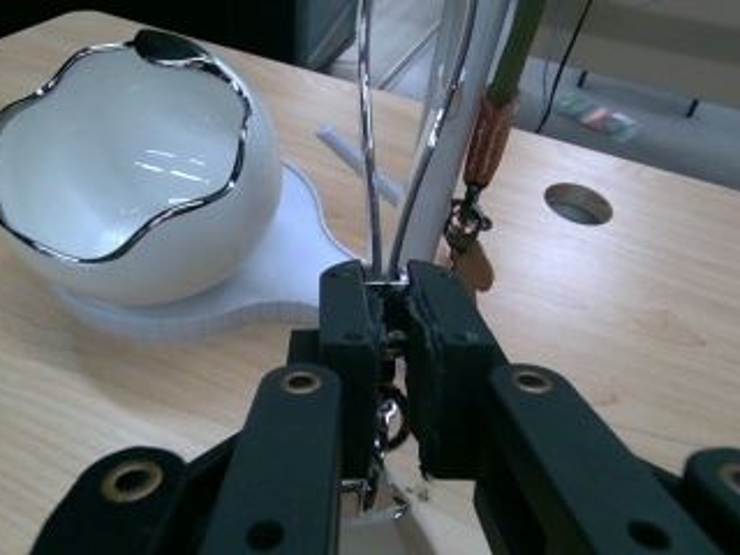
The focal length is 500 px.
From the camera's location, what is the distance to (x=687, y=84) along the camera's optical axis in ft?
4.395

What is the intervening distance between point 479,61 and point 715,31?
4.764ft

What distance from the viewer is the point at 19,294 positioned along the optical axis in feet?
0.863

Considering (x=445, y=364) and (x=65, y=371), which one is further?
(x=65, y=371)

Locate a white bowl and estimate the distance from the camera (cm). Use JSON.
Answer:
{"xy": [132, 188], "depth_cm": 27.3}

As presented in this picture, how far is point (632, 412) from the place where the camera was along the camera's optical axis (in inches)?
10.19

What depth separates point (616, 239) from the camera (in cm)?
35.3

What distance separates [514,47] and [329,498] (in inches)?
6.21

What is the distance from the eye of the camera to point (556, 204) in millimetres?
396

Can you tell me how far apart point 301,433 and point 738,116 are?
2.445 m

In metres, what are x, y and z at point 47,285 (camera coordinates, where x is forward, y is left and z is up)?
(0.270, 0.180, -0.005)

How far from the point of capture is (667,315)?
12.12 inches

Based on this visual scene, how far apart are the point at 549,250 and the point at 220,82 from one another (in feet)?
0.747

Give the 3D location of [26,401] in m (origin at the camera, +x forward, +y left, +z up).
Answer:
(0.223, 0.159, -0.057)

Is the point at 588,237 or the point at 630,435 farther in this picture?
the point at 588,237

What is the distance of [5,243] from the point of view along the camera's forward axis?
287 millimetres

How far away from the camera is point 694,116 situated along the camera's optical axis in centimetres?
192.9

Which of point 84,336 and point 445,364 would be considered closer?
point 445,364
